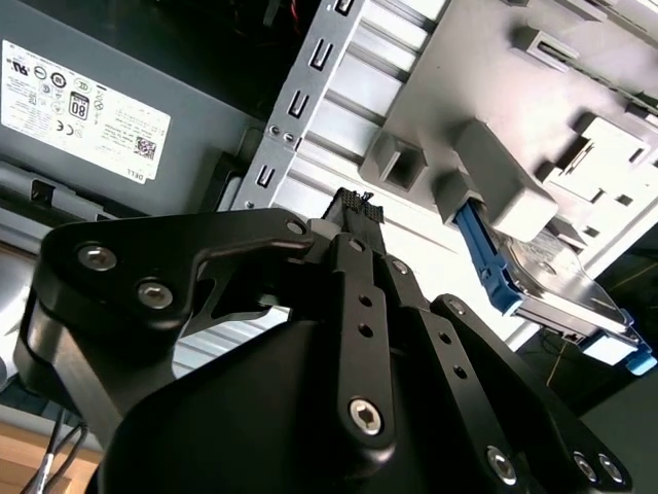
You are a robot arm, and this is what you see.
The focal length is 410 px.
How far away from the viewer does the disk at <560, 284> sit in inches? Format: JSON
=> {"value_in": 10.6}
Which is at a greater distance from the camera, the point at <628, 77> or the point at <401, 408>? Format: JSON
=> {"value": "point at <628, 77>"}
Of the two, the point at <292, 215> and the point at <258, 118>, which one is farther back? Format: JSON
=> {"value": "point at <258, 118>"}
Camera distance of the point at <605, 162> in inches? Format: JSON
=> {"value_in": 13.2}
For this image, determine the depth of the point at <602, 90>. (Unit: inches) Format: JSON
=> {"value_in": 12.5}
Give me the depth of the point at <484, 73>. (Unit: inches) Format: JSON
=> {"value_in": 12.5}
